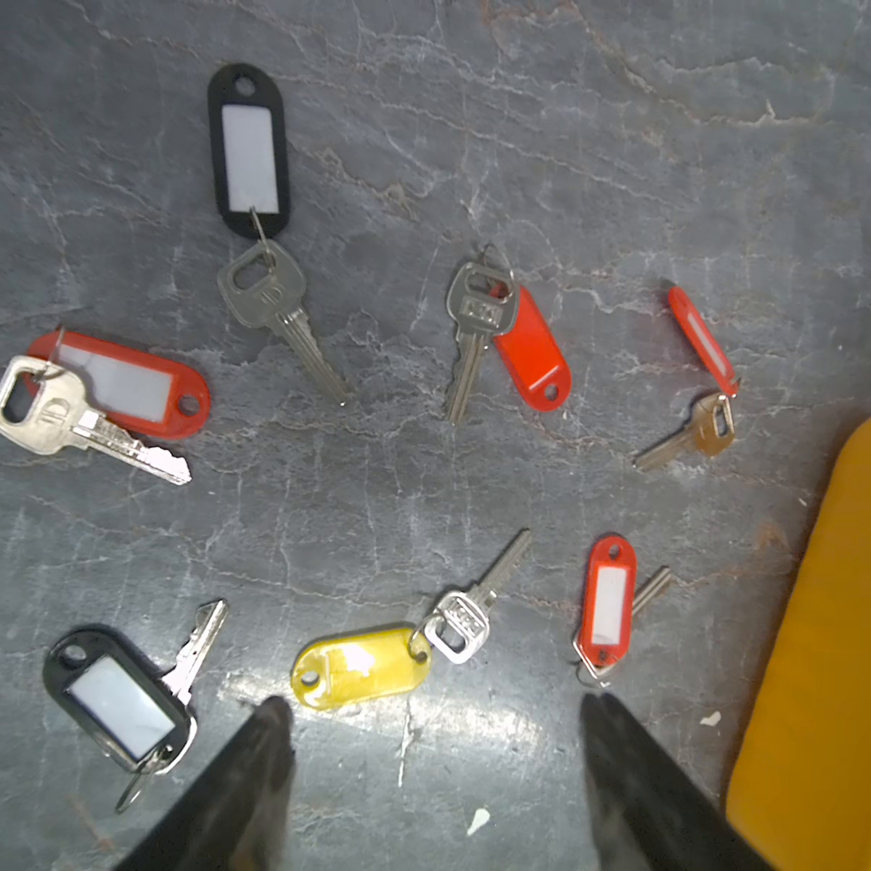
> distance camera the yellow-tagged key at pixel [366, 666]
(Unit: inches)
It's about 6.7 in away.
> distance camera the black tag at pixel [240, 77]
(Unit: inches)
It's about 5.9 in away.
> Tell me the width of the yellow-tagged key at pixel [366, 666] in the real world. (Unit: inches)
That'd be about 0.9 in.
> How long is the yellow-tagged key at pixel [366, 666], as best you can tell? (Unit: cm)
Looks like 4.9 cm.
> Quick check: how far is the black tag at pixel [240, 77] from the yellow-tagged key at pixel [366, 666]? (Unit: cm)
That's roughly 18.4 cm.
